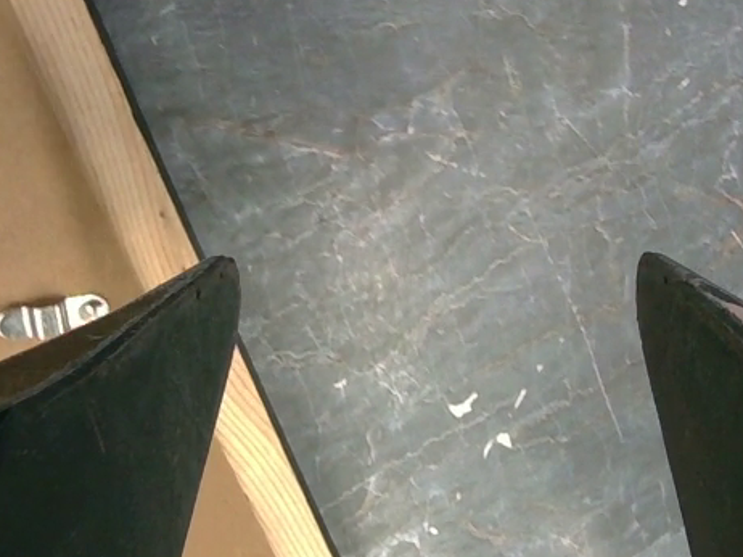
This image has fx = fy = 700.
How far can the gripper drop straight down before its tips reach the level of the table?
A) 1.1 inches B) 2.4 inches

B

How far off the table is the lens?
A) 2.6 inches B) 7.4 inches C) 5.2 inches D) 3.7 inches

B

